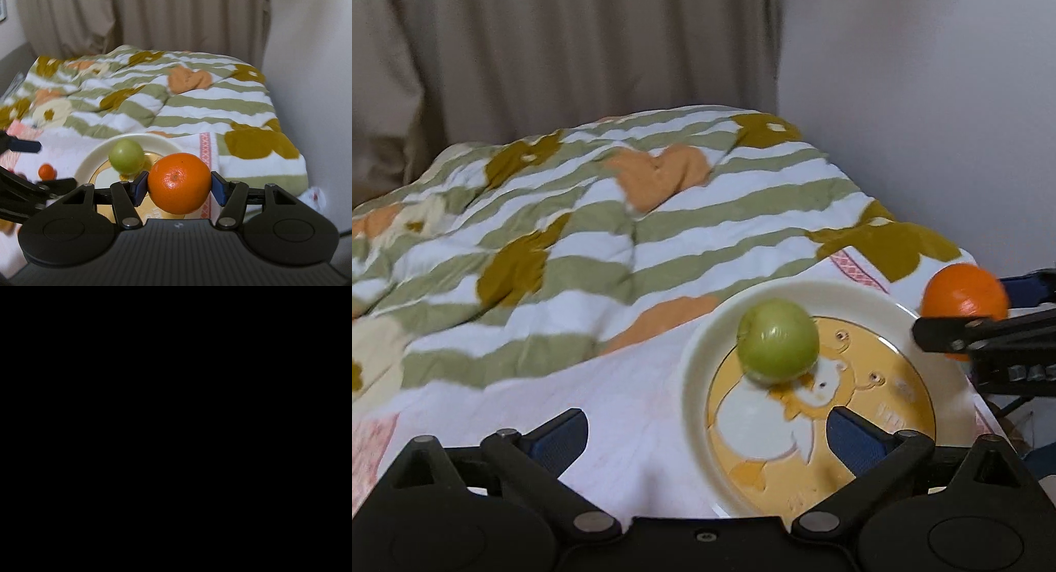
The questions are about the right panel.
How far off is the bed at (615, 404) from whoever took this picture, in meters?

0.251 m

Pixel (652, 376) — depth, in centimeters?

26.8 cm

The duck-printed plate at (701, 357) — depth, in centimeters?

24.3 cm

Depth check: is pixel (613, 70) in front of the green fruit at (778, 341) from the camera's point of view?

no

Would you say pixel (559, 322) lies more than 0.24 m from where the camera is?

yes

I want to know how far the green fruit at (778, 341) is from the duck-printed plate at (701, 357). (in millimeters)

51 mm

